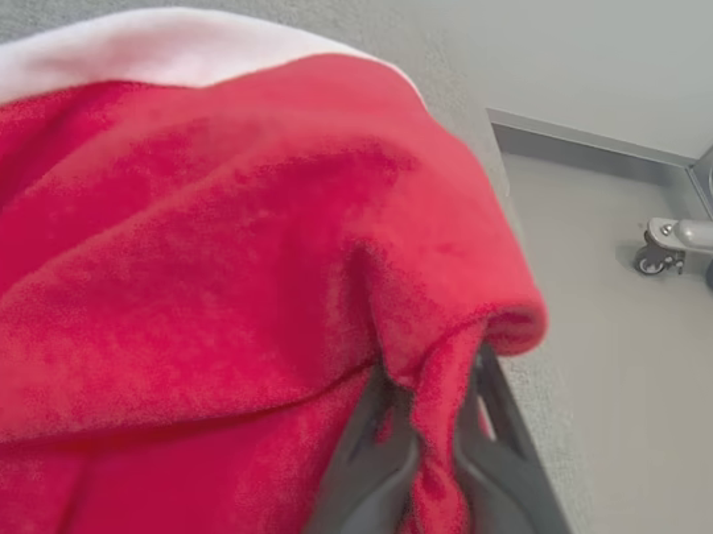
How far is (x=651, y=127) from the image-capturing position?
2.689 ft

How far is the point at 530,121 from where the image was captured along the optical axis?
805 millimetres

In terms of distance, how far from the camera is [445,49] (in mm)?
335

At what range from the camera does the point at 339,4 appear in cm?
31.2

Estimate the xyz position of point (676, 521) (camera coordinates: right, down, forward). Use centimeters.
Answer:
(32.2, 25.8, 61.6)

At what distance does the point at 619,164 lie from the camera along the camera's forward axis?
35.21 inches

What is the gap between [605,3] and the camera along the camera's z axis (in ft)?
2.21

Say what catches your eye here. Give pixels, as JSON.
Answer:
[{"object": "garment", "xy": [42, 302]}]

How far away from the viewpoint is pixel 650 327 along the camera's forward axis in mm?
757

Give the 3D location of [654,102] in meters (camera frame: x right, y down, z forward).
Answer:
(0.368, -0.206, 0.786)

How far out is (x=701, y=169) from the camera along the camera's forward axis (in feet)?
2.89
